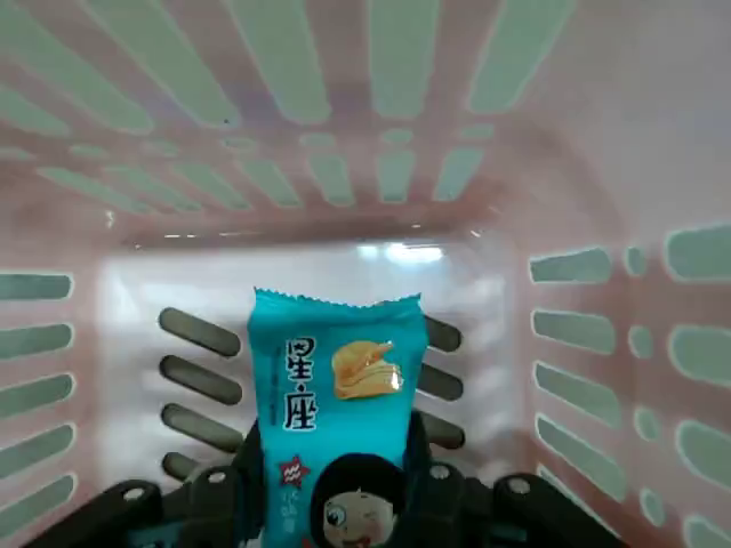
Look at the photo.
I need the actual distance from the teal packet at (326, 388) to pixel (632, 208), not the on-screen one. (Unit: centimeters)
Around 9cm.
Given pixel (8, 336) and pixel (143, 254), return the one closer to the camera.
Pixel (8, 336).
Camera distance of the teal packet at (326, 388) (centimeters)?
Around 13cm.
What depth does the camera see pixel (187, 166) at (centimeters)?
Around 11cm.
What's the as-the-crow-flies distance from pixel (8, 336) to pixel (61, 490) (centimeters)?
Around 6cm.
